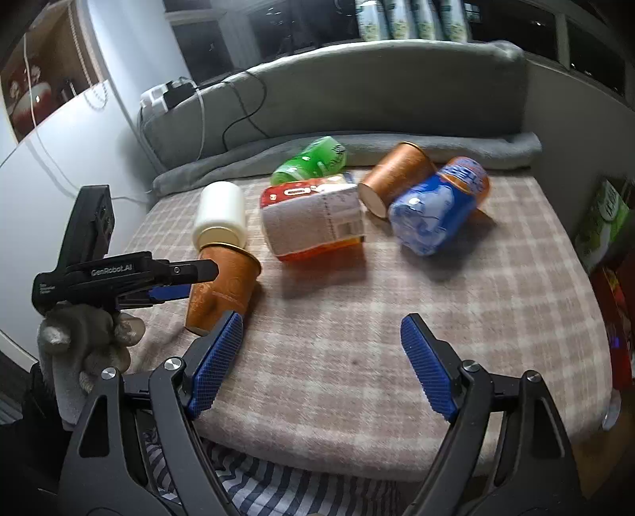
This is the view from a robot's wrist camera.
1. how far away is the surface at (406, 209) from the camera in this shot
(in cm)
21.3 centimetres from the camera.
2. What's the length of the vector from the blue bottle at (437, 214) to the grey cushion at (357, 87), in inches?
~10.6 inches
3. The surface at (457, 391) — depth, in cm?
Maybe 6.3 centimetres.
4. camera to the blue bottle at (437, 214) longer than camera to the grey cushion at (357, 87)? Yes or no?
No.
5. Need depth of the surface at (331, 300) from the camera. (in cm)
Roughly 23.6 centimetres from the viewpoint.
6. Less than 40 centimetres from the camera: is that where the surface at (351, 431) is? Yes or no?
Yes.
